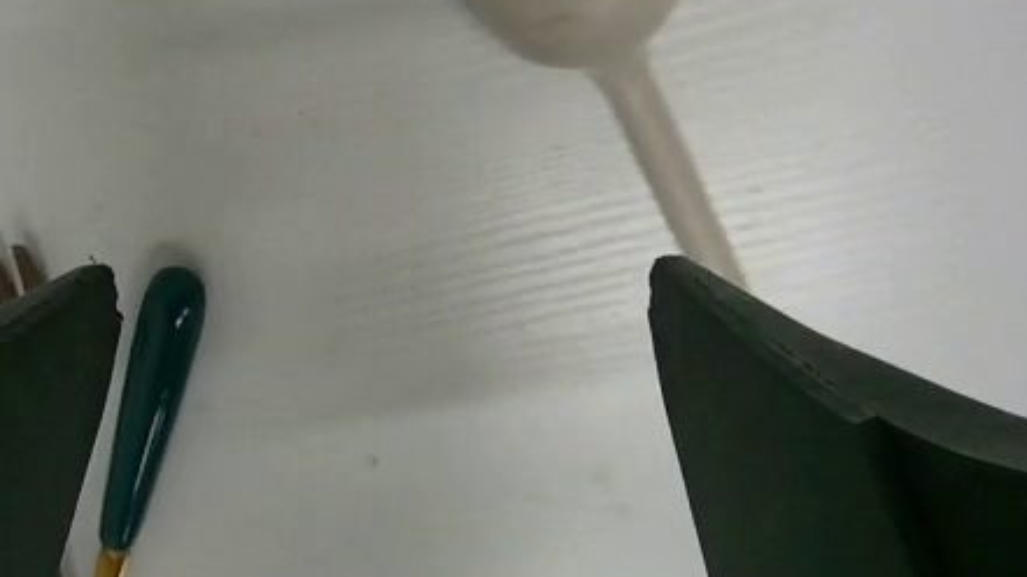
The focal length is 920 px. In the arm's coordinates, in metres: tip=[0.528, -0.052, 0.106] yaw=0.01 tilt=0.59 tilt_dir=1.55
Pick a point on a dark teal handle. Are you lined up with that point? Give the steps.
Dark teal handle: at (168, 324)
Spot straight below the gripper: (387, 157)
Error right in the picture ≈ -0.054 m
Error up in the picture ≈ -0.040 m
Picture right, in the arm's axes = (cos(yaw), sin(yaw)) = (cos(0.01), sin(0.01)) = (1.000, 0.010)
Picture up, in the arm's axes = (-sin(yaw), cos(yaw)) = (-0.010, 1.000)
Move = error right × picture right + error up × picture up = -0.054 × (1.000, 0.010) + (-0.040) × (-0.010, 1.000) = (-0.054, -0.041) m
New position = tip + move = (0.528, -0.052) + (-0.054, -0.041) = (0.474, -0.093) m
Length of the move = √((-0.054)² + (-0.041)²) = 0.068 m
Lined up (within 0.02 m)? 0.068 ≥ 0.02, so no
